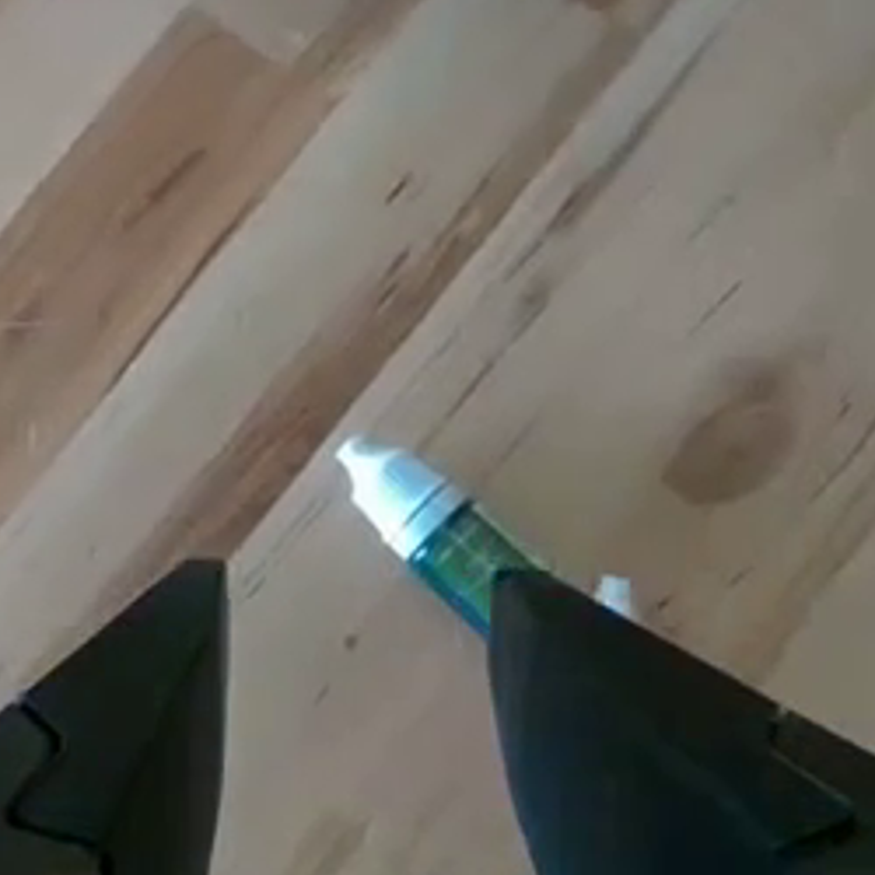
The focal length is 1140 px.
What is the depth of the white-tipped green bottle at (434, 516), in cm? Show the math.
True span ~ 1.7 cm
Edge pixels: (397, 554), (459, 492)
Apparent span = sqrt((459 - 397)**2 + (554 - 492)**2) = 88 px
Distance = focal length * true span / apparent span = 1140 * 1.7 / 88 = 22.0 cm
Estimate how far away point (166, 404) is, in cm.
25.0
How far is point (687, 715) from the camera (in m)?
0.075
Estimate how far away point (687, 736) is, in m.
0.072
